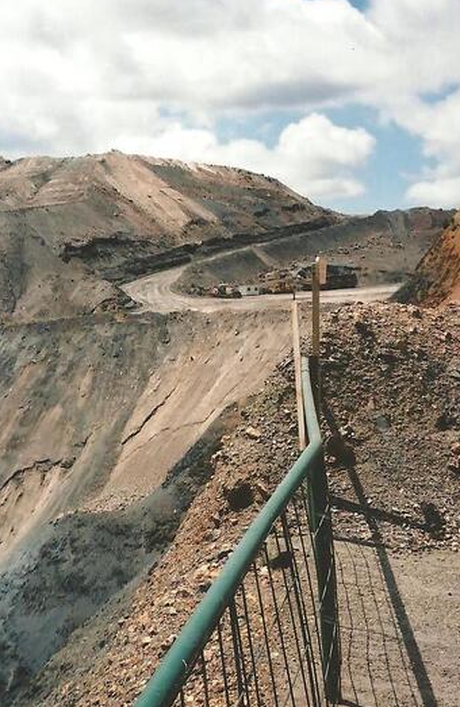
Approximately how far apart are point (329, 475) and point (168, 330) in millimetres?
12213

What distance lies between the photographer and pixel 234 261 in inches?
1636

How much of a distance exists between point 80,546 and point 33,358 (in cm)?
925

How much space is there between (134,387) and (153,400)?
4.05 feet

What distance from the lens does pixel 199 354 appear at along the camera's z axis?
63.1 ft

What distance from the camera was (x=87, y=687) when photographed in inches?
322

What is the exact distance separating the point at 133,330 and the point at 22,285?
14.9 metres

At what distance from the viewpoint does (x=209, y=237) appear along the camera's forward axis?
45360 mm

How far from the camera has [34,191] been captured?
4644cm

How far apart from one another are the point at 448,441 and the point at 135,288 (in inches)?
1056

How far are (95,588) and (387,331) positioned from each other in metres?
6.59

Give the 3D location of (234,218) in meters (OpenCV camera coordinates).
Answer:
(0.30, -8.81, 49.31)

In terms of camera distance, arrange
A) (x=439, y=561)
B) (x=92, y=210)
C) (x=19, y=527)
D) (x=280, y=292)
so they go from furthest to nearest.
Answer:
(x=92, y=210) > (x=280, y=292) > (x=19, y=527) > (x=439, y=561)

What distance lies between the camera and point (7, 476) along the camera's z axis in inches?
752

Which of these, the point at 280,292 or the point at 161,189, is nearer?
the point at 280,292

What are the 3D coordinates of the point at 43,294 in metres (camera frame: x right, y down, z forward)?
(-8.21, -2.63, 33.40)

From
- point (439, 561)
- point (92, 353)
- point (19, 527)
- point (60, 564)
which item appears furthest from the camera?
point (92, 353)

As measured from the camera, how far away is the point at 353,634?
5825mm

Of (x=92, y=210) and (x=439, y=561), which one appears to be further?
(x=92, y=210)

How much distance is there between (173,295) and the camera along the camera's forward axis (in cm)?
3297

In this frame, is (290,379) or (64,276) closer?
(290,379)

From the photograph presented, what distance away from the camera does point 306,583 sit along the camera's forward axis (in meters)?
6.78

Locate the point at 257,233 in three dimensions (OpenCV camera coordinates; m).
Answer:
(1.75, -7.62, 47.96)
